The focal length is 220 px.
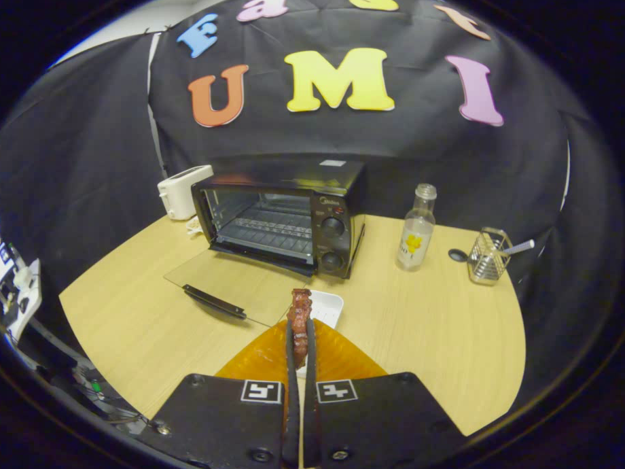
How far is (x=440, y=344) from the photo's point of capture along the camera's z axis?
278 millimetres

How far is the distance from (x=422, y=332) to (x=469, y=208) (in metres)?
0.555

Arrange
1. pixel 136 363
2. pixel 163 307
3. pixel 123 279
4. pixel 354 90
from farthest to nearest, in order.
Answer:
1. pixel 354 90
2. pixel 123 279
3. pixel 163 307
4. pixel 136 363

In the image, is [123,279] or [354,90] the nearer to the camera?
[123,279]

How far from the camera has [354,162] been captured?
1.759ft

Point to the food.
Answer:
(299, 320)

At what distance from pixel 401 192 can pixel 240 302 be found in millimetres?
612

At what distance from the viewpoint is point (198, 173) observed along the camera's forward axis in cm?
73.1

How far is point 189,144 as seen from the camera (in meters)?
0.767

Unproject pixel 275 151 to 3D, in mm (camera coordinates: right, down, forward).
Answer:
(-127, -334, 720)

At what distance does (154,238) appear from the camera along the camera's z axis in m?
0.644

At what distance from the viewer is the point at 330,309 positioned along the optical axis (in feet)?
1.167

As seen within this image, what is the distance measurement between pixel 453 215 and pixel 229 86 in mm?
973

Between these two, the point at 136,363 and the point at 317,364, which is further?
the point at 136,363

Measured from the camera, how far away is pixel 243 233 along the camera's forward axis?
54.3 centimetres

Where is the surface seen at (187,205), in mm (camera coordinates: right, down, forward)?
(-473, -126, 726)

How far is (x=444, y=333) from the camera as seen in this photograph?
0.977 ft

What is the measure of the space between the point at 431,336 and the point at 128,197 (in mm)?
1299
